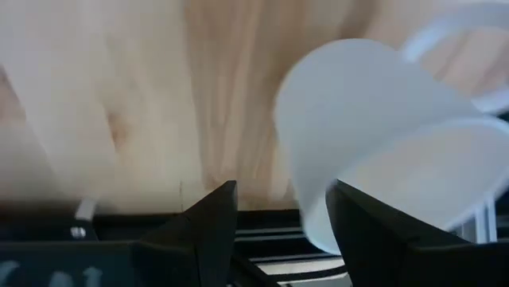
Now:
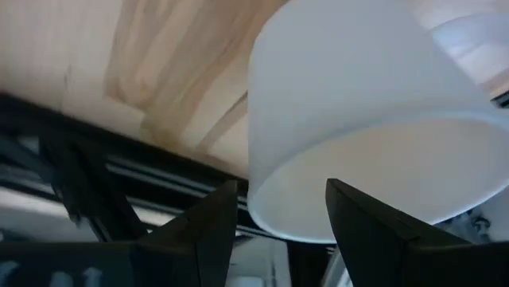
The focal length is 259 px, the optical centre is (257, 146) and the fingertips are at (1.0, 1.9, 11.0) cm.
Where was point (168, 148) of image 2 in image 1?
[263, 208]
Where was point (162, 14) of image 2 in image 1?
[223, 123]
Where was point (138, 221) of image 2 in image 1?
[265, 275]
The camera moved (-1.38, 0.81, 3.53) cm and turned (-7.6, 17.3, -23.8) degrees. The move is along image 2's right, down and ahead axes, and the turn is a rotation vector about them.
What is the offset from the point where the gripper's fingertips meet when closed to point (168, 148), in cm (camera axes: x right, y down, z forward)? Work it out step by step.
Same point in image 1: (263, 208)
Lens distortion: small
Corrected for the turn = (263, 208) rotated by (7.6, -17.3, 23.8) degrees = (166, 156)
Parallax in y = 156 − 148 = 8 px, too small to triangulate
Estimated depth ≈ 21.4 cm
Right of the camera = (x − centre x) × depth ÷ focal length = (168 − 257) × 21.4 ÷ 259 = -7.4 cm
Down from the camera = (y − centre y) × depth ÷ focal length = (148 − 146) × 21.4 ÷ 259 = 0.2 cm
Offset = (right, down, depth) − fingertips = (-7.4, 0.2, 21.4) − (1.0, 1.9, 11.0) = (-8.4, -1.7, 10.4) cm
Would the fingertips close on that exact spot? no
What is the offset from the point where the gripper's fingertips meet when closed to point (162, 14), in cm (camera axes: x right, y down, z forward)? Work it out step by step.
Same point in image 1: (223, 123)
Lens distortion: small
Corrected for the turn = (223, 123) rotated by (7.6, -17.3, 23.8) degrees = (160, 55)
Parallax in y = 55 − 14 = 41 px
Pixels from centre = 55 − 146 = -91 px
Depth = (focal length × move down − pixels from centre × move ahead) ÷ parallax = (259 × 0.81 − (-91) × 3.53) ÷ 41 = (209.79 − (-321.23)) ÷ 41 = 531.02 ÷ 41 = 13.0 cm
Right of the camera = (x − centre x) × depth ÷ focal length = (162 − 257) × 13.0 ÷ 259 = -4.8 cm
Down from the camera = (y − centre y) × depth ÷ focal length = (14 − 146) × 13.0 ÷ 259 = -6.6 cm
Offset = (right, down, depth) − fingertips = (-4.8, -6.6, 13.0) − (1.0, 1.9, 11.0) = (-5.8, -8.5, 2.0) cm
Would the fingertips close on that exact spot? no
